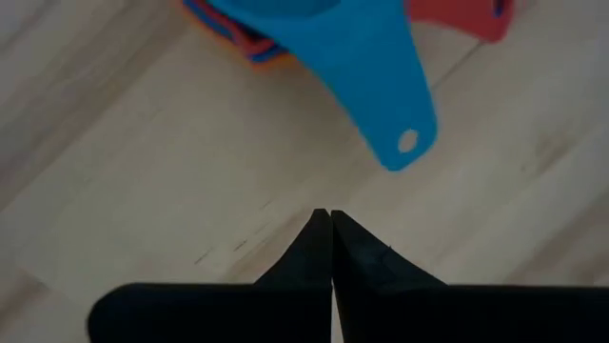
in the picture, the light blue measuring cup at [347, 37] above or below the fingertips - above
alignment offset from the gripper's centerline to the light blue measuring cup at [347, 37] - 0.004 metres to the right, 0.063 metres up
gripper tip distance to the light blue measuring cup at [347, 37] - 0.065 metres
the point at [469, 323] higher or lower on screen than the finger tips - lower
